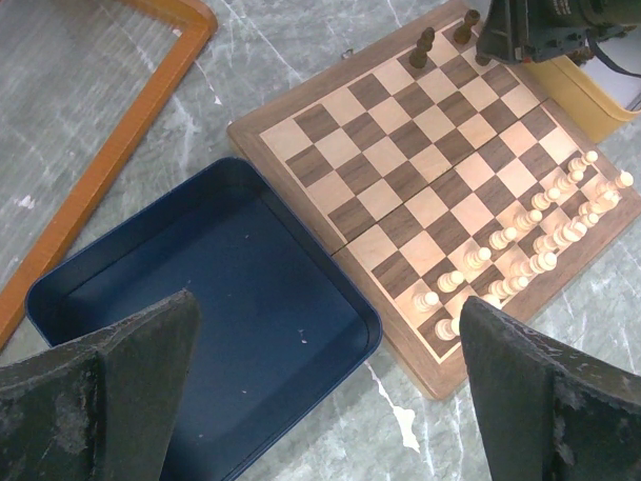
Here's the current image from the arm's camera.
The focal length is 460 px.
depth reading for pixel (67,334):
35.0 centimetres
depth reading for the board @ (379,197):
39.2 centimetres
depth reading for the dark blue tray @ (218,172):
36.3 centimetres
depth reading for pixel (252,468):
34.4 centimetres
